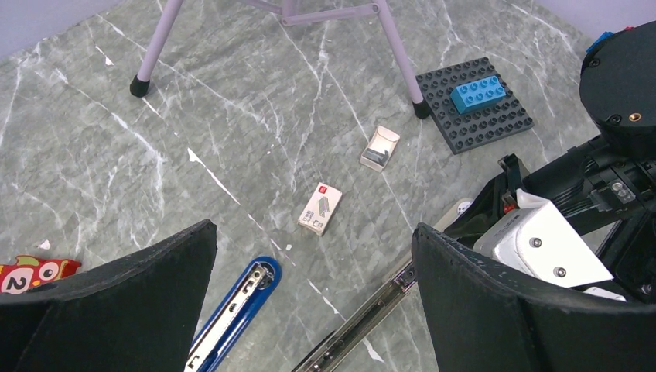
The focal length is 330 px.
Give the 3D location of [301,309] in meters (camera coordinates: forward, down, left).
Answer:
(0.348, 0.127, 0.027)

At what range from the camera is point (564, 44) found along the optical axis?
0.534 metres

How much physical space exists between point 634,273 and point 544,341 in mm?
454

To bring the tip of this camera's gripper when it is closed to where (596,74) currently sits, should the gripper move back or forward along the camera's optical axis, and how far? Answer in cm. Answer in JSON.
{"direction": "forward", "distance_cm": 2.7}

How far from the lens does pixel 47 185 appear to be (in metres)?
0.379

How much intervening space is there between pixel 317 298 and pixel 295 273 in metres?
0.036

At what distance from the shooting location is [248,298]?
329 mm

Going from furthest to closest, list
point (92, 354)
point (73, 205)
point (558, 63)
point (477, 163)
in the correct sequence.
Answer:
point (558, 63) > point (477, 163) > point (73, 205) > point (92, 354)

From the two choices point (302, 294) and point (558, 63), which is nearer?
point (302, 294)

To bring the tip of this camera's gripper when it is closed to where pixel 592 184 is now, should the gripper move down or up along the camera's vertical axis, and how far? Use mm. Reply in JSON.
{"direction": "up", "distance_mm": 20}

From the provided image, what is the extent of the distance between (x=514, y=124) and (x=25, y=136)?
621 mm

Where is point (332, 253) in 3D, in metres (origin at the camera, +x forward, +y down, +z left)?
(0.374, 0.072, -0.006)

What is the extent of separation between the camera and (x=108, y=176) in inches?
15.33

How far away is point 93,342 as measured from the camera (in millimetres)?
70

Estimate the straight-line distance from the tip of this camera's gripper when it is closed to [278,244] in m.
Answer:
0.233

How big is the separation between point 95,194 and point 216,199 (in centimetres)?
13.8

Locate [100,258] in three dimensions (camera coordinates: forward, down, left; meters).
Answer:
(0.353, 0.075, 0.242)

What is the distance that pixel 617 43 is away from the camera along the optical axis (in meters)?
0.173

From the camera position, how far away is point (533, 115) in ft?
1.546

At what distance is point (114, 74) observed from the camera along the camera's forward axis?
445mm

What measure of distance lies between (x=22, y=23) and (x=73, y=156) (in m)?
0.207

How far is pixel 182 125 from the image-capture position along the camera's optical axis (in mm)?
423

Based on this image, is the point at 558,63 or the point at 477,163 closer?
the point at 477,163

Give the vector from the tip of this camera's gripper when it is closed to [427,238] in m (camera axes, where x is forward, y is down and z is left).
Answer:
(-0.023, 0.001, -0.044)

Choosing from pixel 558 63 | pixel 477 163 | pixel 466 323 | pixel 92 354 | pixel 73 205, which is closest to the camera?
pixel 92 354

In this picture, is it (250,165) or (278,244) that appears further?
(250,165)

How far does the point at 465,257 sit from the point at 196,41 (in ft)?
1.638
